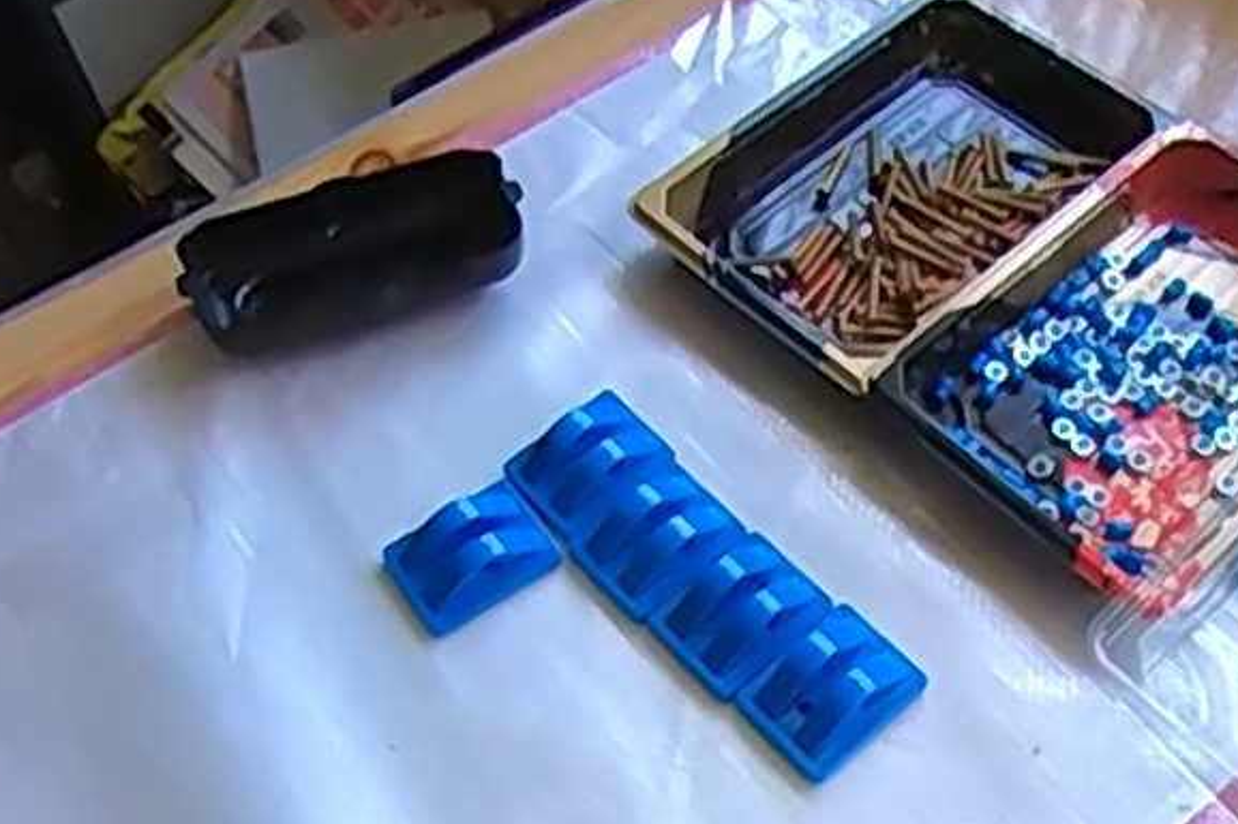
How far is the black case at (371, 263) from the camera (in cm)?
47.3
